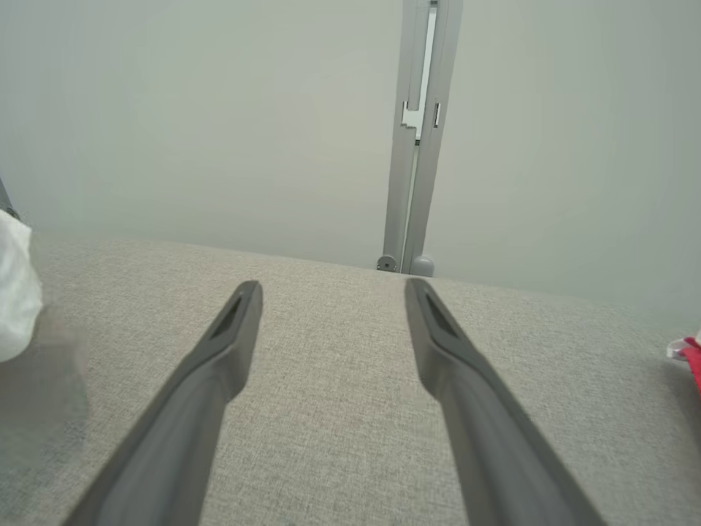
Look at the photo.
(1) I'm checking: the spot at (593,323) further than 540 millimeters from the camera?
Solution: no
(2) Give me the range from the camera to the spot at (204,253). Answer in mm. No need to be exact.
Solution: 412 millimeters
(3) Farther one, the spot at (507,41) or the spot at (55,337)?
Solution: the spot at (507,41)
